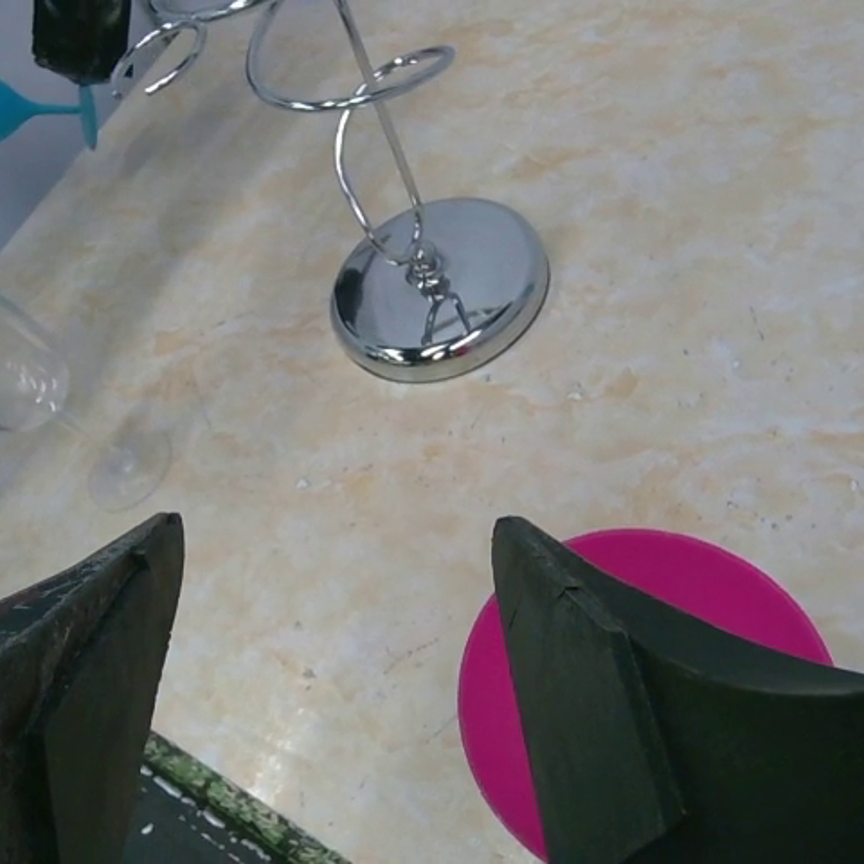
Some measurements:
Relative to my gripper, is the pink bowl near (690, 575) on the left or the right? Right.
